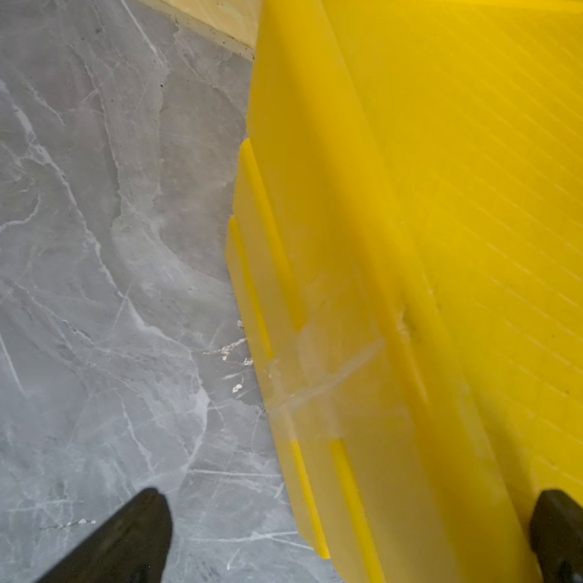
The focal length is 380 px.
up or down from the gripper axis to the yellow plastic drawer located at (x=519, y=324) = Up
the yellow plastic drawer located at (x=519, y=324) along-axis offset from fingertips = 1.4 inches
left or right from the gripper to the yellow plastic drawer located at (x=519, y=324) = Right
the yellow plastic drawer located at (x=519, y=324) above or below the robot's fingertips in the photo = Above
